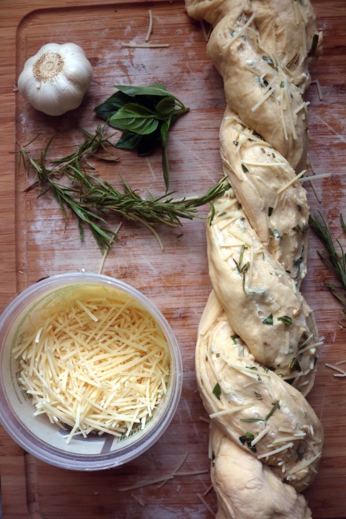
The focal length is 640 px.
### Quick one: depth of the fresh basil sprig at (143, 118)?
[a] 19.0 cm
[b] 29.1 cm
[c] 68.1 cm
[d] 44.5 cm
d

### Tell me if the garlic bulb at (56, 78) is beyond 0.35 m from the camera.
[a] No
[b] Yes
b

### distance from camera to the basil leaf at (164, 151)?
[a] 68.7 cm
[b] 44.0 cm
b

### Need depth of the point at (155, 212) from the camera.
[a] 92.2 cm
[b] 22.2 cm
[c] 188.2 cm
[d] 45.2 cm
d

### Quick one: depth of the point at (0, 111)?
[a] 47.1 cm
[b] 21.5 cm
a

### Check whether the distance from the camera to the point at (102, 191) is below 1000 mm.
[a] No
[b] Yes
b

